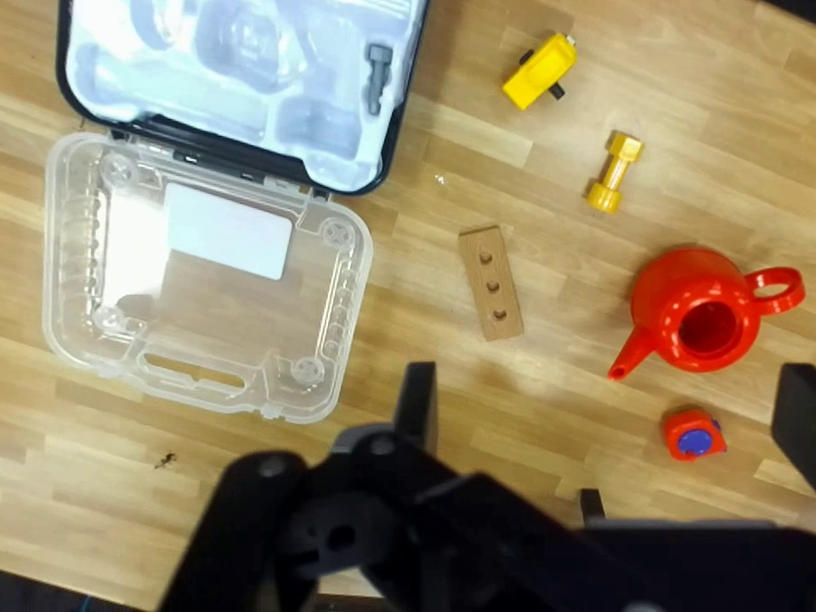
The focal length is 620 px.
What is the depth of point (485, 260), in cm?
60.7
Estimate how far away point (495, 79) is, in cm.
55.0
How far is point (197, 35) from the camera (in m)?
0.500
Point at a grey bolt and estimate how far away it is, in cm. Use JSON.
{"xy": [377, 78], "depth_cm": 50.8}
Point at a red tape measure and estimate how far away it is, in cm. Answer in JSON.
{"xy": [690, 435], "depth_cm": 63.2}
